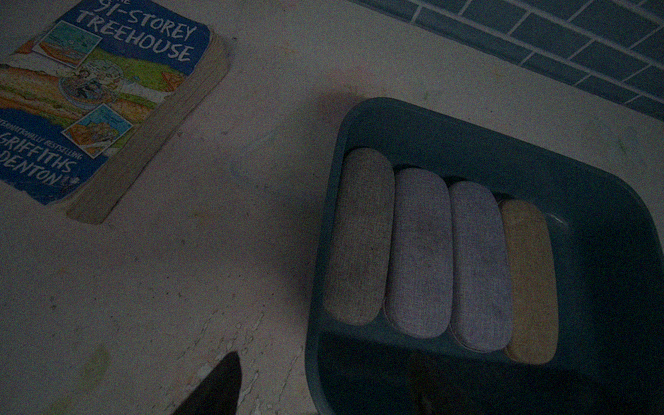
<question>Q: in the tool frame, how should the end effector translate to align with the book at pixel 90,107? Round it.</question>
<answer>Correction is 20 cm to the left and 8 cm up.</answer>
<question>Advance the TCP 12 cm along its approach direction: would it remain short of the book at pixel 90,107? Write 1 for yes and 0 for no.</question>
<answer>1</answer>
